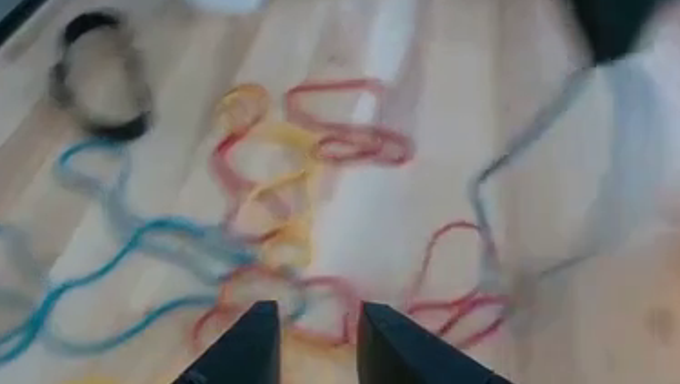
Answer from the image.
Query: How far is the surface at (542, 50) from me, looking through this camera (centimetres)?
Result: 48.0
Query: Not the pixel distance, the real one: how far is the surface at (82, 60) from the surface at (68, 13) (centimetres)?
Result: 7.6
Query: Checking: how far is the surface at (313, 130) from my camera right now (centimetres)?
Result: 38.7
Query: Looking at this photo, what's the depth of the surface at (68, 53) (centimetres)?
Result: 43.0
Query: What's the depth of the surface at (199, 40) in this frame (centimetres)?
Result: 45.6
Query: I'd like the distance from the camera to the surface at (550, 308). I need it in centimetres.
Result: 30.2
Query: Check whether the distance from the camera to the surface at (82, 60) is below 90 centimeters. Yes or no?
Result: yes
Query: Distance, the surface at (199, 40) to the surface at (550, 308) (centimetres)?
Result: 31.4
